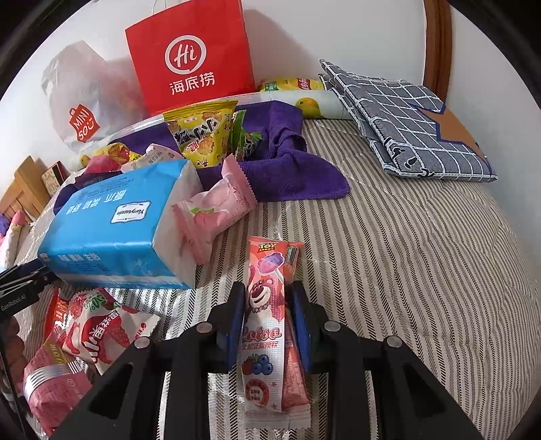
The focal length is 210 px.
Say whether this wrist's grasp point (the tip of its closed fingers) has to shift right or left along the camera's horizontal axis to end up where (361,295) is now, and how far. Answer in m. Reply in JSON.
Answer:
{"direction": "right", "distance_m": 0.060}

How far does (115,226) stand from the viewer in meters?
0.098

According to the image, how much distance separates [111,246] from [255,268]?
85mm

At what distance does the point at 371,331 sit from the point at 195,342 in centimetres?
9.8

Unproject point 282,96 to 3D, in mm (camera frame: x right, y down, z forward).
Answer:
(25, -232, 293)

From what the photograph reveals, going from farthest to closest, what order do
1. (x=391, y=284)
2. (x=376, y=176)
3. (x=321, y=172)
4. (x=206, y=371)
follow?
(x=376, y=176) → (x=321, y=172) → (x=391, y=284) → (x=206, y=371)

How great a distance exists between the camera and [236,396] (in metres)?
0.087

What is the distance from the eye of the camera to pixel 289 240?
15.4 cm

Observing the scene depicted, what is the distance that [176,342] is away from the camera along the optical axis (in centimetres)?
7.3

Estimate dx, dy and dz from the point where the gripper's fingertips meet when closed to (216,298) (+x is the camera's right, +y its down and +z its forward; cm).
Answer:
(-3.4, 0.5, 0.1)

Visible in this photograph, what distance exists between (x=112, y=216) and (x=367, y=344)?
0.499 ft

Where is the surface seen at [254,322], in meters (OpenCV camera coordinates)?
(-0.006, 0.045, 0.100)

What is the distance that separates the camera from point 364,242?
0.480ft

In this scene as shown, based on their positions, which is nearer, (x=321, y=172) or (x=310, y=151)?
(x=321, y=172)

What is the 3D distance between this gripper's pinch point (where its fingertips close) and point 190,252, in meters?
0.058

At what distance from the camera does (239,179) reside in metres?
0.150

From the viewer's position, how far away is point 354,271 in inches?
5.23

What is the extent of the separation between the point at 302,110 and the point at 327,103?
0.052m

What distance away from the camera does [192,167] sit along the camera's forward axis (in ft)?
0.487

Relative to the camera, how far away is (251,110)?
294mm

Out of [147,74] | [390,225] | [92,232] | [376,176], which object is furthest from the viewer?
[147,74]

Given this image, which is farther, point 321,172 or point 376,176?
point 376,176

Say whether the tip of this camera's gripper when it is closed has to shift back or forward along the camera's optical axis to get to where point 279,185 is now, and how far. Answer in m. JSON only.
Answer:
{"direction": "forward", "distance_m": 0.043}

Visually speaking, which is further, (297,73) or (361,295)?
(297,73)

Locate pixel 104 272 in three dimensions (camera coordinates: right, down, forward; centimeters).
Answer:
(-11.5, 2.6, 11.2)

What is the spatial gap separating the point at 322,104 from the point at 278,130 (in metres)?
0.171

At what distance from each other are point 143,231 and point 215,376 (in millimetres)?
89
